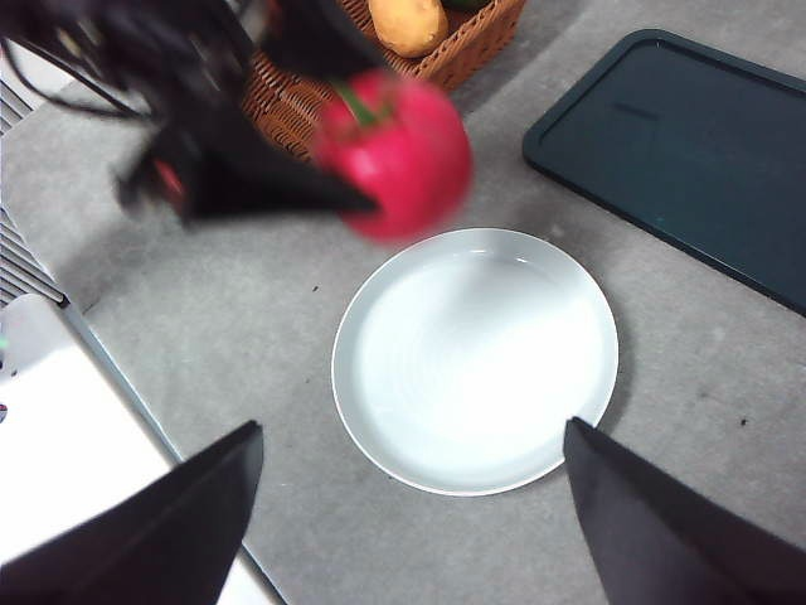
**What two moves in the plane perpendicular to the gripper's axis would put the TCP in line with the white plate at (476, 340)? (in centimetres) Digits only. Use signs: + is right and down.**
[4.2, 9.1]

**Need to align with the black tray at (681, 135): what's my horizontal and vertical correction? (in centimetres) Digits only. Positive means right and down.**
[19.5, -3.4]

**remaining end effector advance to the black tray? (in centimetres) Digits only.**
32.6

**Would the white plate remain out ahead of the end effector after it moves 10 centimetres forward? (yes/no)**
yes

